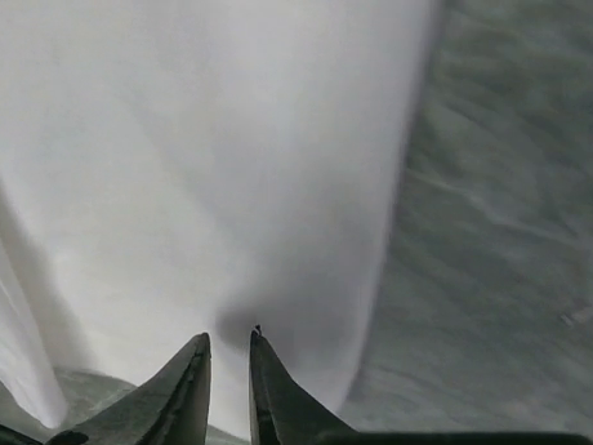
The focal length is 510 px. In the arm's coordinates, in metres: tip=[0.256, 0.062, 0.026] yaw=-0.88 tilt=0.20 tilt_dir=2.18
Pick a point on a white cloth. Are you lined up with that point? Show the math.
White cloth: at (179, 145)
Going straight down, the gripper lands at: (238, 310)
Error right in the image ≈ -0.013 m
Error up in the image ≈ 0.058 m
Image right, in the arm's axes = (cos(yaw), sin(yaw)) = (cos(-0.88), sin(-0.88)) = (0.637, -0.771)
Image up, in the arm's axes = (-sin(yaw), cos(yaw)) = (0.771, 0.637)
Move = error right × image right + error up × image up = -0.013 × (0.637, -0.771) + 0.058 × (0.771, 0.637) = (0.036, 0.047) m
New position = tip + move = (0.256, 0.062) + (0.036, 0.047) = (0.292, 0.109) m
Length of the move = √(0.036² + 0.047²) = 0.059 m
Lined up (within 0.02 m)? 0.059 ≥ 0.02, so no
